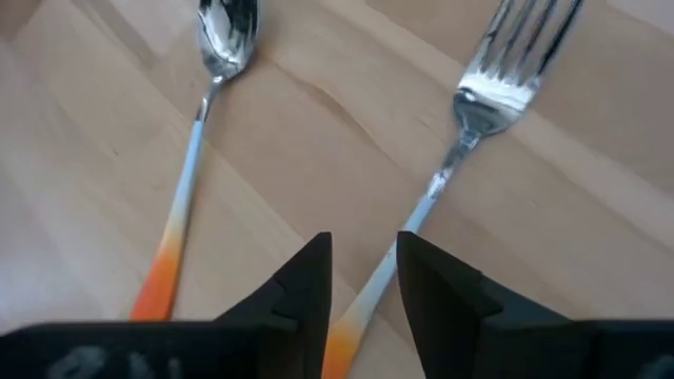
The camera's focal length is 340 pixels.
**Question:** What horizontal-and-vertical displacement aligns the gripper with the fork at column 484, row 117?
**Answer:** 3.9 centimetres to the right, 3.9 centimetres up.

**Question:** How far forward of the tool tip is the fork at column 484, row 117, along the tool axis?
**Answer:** 1.9 centimetres.

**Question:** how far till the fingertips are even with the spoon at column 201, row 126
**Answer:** 5.0 centimetres.

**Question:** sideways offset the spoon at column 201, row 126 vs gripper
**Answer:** 6.9 centimetres to the left.

